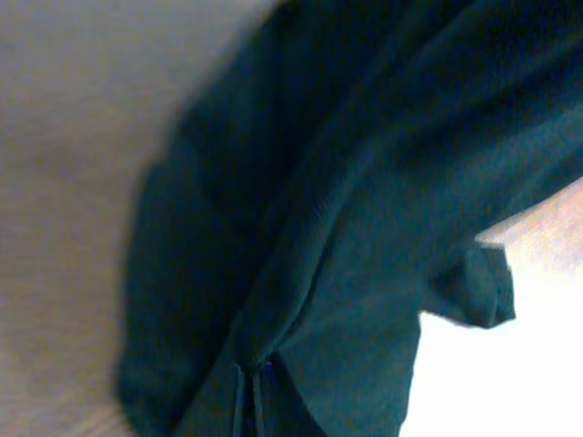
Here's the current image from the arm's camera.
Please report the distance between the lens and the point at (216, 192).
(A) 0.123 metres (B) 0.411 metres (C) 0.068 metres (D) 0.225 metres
D
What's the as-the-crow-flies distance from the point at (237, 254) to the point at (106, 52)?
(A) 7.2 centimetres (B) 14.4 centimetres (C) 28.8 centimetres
B
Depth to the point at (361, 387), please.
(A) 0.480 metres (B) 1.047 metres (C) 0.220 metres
C
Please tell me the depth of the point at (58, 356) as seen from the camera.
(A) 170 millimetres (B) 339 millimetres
A
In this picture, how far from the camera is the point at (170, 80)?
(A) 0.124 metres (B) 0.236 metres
B
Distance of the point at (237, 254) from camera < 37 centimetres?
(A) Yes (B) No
A
